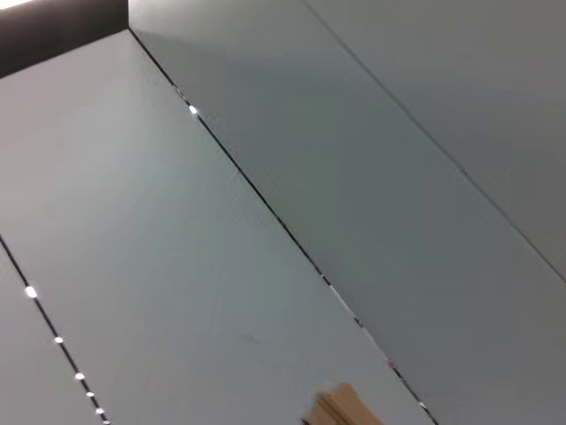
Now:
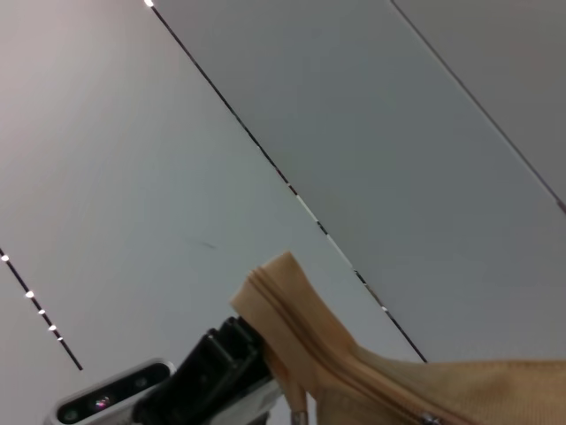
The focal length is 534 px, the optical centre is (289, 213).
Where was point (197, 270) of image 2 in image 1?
[238, 359]
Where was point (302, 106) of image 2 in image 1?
[341, 207]
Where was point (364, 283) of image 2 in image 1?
[399, 379]
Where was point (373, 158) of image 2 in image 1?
[407, 256]
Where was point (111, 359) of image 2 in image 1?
out of view
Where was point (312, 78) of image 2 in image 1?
[350, 183]
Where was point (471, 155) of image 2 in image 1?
[499, 256]
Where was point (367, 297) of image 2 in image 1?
[402, 393]
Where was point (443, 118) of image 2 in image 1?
[471, 222]
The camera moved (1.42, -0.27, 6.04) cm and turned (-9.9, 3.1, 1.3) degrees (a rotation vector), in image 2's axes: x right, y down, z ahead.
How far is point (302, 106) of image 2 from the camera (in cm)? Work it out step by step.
In image 1: (341, 207)
Lens distortion: small
Without the rotation = (341, 207) rotated by (9.9, -3.1, -1.3) degrees = (311, 113)
Shift in x = 311 − 302 = 9 px, too small to triangulate
Depth by eye ≈ 74.1 cm
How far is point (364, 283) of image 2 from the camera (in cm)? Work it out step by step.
In image 1: (399, 379)
Lens distortion: small
Without the rotation = (399, 379) rotated by (9.9, -3.1, -1.3) degrees = (368, 279)
Shift in x = 368 − 364 = 4 px, too small to triangulate
Depth by eye ≈ 84.4 cm
